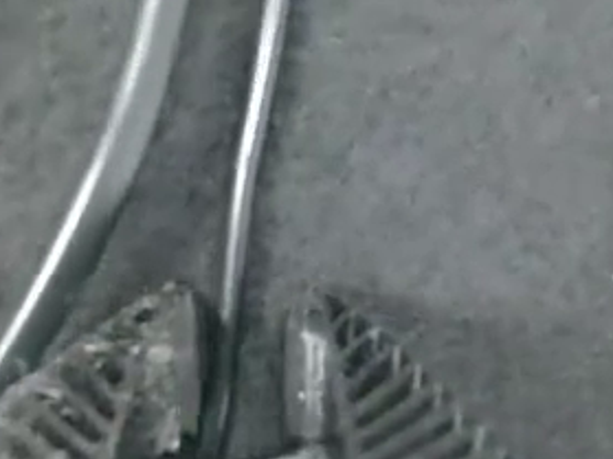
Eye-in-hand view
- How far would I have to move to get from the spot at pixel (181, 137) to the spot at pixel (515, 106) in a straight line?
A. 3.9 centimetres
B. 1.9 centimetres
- A. 3.9 centimetres
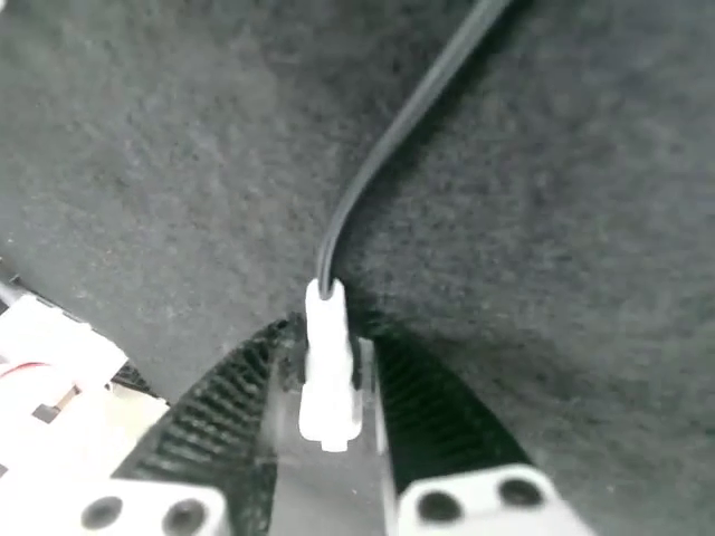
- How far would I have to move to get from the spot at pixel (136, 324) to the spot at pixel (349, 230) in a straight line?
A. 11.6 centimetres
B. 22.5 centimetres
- A. 11.6 centimetres
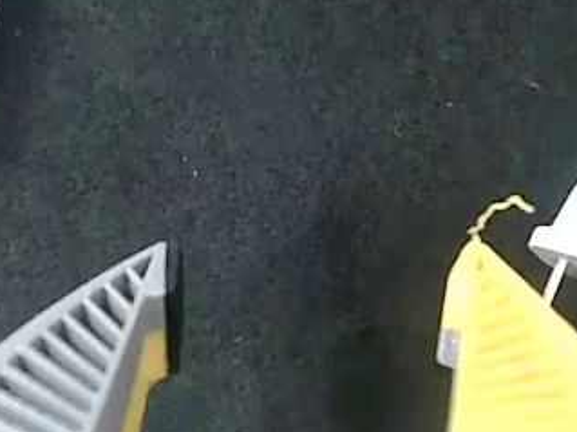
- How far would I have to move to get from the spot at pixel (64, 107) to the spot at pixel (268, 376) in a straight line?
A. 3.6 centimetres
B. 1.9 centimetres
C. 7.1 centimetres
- C. 7.1 centimetres
